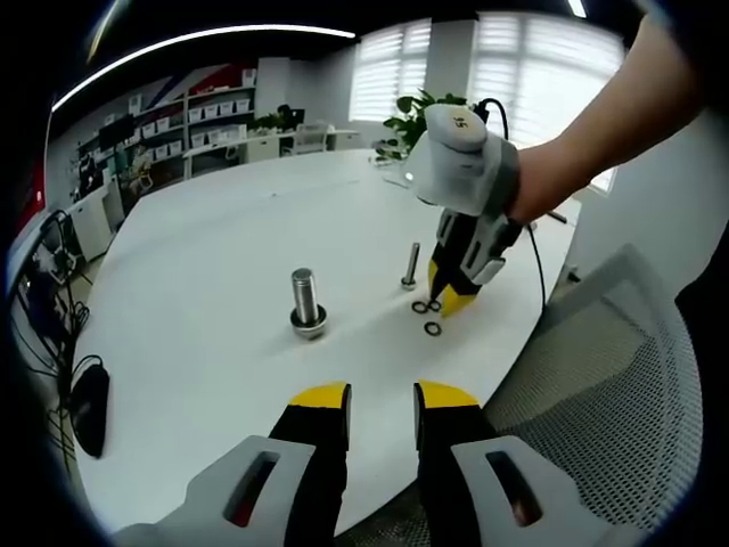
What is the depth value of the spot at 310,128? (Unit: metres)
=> 2.426 metres from the camera.
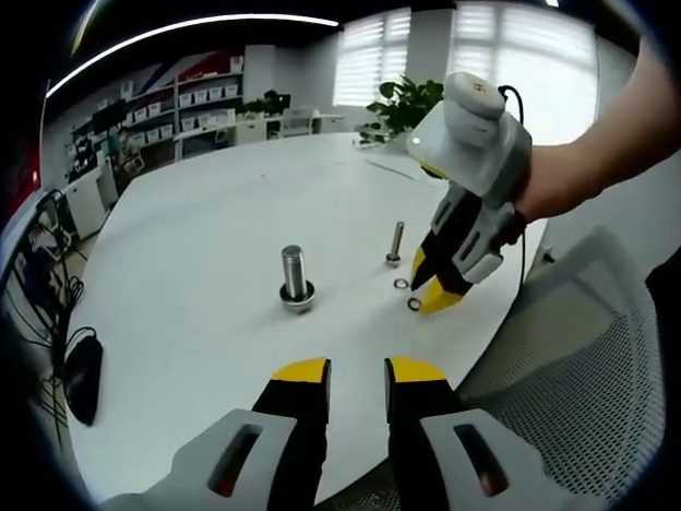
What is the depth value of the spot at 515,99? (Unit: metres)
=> 1.356 metres from the camera.
